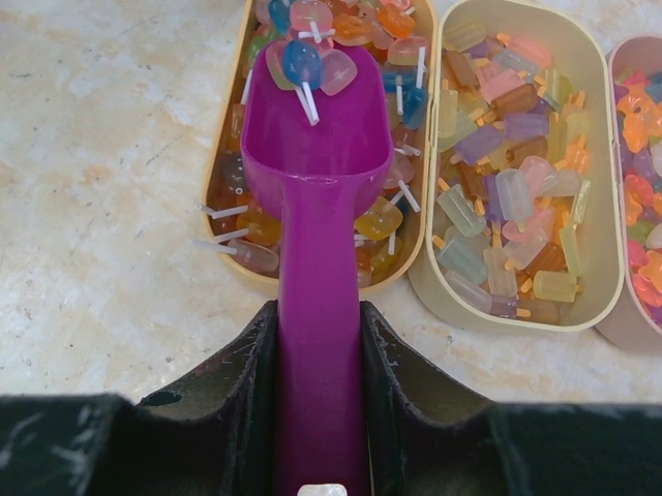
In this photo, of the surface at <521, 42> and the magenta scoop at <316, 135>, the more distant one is the surface at <521, 42>.
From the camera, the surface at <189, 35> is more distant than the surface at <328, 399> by 161 millimeters.
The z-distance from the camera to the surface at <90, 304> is 217 millimeters.
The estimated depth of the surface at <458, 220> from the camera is 225 millimeters.
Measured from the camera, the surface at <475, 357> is 238 millimeters away.
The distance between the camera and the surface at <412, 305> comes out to 241 millimeters.
